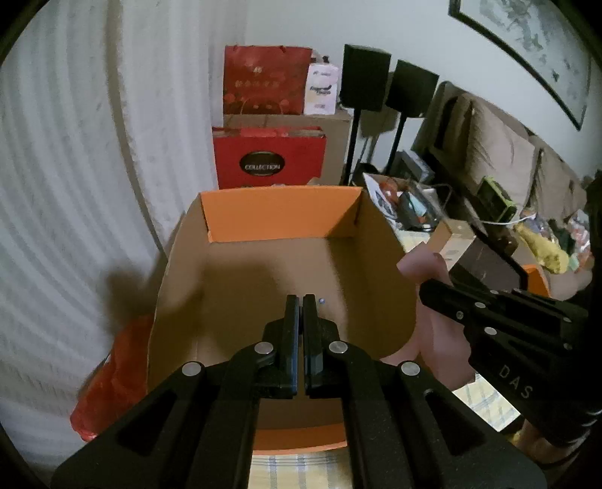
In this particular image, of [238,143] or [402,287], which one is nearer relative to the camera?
[402,287]

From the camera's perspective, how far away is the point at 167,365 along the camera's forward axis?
0.170 metres

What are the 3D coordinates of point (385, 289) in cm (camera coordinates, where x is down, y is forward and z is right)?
(5.8, 27.4, 10.9)

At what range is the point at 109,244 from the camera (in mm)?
267

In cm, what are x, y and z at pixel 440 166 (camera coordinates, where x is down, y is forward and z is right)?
(-33.1, 83.3, 61.3)

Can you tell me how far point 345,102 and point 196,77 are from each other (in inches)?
20.30

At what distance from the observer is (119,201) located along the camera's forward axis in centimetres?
25.1

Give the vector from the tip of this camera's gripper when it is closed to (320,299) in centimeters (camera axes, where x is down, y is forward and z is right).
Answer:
(3.9, 16.8, 2.8)

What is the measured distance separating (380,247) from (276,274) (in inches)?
5.78

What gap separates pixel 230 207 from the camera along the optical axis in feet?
1.034

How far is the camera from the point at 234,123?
1.833ft

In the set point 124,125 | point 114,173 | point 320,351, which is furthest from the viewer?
point 114,173

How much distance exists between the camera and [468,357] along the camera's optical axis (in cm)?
10.8

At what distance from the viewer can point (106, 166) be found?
207 millimetres

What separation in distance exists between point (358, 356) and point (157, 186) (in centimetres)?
29.8

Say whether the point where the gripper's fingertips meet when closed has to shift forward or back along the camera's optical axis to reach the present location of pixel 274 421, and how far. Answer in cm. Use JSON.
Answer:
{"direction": "forward", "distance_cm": 5.9}

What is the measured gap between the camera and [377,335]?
10.51 inches

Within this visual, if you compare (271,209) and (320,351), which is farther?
(271,209)

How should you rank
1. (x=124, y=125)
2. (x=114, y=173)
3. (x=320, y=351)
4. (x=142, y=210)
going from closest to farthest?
(x=320, y=351), (x=124, y=125), (x=114, y=173), (x=142, y=210)

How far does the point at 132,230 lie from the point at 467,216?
919 millimetres

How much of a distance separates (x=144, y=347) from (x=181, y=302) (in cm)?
19.7

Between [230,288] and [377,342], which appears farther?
[230,288]

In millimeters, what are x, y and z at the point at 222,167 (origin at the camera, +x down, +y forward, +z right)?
(-199, 565, -199)

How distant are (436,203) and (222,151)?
2.421ft

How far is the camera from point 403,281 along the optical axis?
24.0 centimetres

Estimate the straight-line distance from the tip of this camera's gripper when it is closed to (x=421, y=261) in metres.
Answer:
0.086

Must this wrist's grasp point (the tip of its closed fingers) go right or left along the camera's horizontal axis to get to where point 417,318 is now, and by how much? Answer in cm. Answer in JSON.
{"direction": "right", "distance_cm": 8.8}
